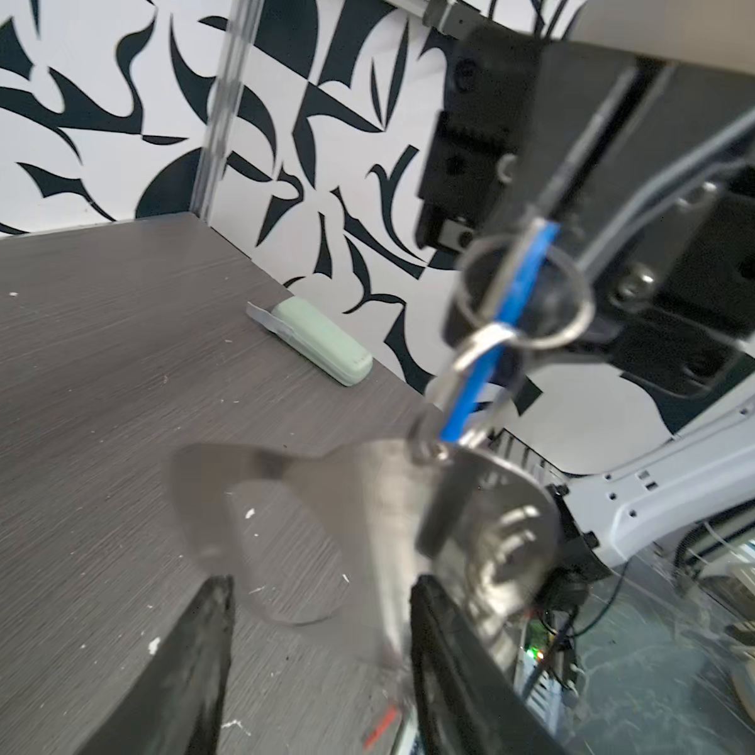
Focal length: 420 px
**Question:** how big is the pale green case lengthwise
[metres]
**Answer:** 0.177

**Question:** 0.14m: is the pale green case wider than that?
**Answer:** no

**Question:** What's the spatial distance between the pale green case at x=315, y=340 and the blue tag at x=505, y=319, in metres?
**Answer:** 0.580

